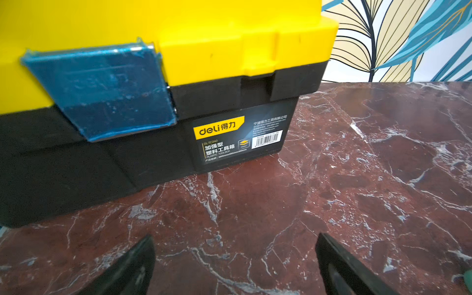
Q: Is the gap between the fingertips and the toolbox at (150, 92) smaller than 15 centimetres? Yes or no?
A: yes
